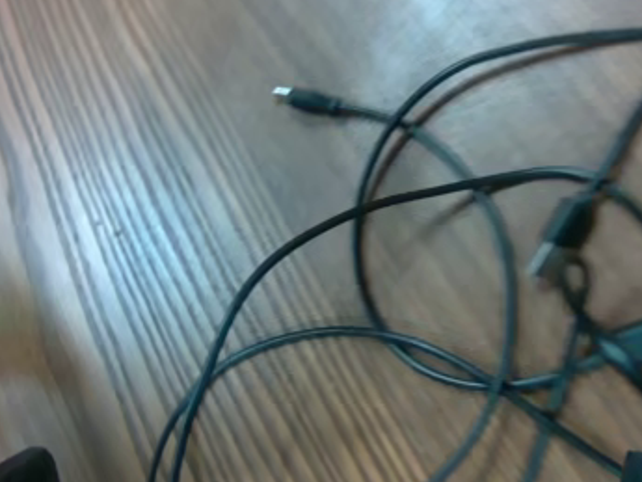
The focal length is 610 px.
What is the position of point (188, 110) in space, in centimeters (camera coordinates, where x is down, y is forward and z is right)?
(-6.0, 28.4, -6.1)

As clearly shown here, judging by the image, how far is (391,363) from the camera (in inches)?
8.96

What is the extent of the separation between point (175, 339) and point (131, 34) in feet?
0.50

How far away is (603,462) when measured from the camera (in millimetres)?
191

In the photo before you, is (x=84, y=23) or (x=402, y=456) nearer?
(x=402, y=456)

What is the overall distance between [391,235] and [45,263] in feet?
0.60

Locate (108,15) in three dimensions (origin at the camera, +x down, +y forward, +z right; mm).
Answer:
(-114, 314, -107)

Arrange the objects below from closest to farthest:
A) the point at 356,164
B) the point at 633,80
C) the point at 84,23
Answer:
the point at 633,80
the point at 356,164
the point at 84,23

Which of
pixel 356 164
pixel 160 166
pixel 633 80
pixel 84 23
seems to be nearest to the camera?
pixel 633 80

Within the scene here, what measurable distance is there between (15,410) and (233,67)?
203mm

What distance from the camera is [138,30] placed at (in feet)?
1.00

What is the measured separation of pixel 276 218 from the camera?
0.844ft

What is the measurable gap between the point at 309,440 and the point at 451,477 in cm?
5.7

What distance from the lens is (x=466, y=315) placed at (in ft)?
0.71

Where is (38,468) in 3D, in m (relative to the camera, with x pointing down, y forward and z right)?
(0.033, 0.089, -0.042)

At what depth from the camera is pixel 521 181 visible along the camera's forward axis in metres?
0.22

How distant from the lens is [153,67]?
0.974 feet

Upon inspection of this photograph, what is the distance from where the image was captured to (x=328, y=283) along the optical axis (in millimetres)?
243

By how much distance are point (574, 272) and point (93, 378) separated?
219mm

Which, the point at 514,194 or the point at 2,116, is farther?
the point at 2,116

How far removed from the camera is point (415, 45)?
0.787 feet

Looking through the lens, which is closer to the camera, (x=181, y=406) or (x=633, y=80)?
(x=633, y=80)
